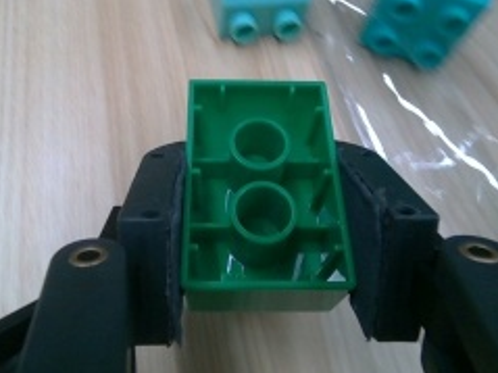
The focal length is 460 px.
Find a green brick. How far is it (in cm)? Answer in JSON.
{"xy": [267, 255], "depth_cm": 8.5}
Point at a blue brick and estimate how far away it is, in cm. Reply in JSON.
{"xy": [434, 1], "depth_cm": 14.1}
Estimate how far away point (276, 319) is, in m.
0.116
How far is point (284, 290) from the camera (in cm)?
7.9
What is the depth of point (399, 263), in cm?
7.1
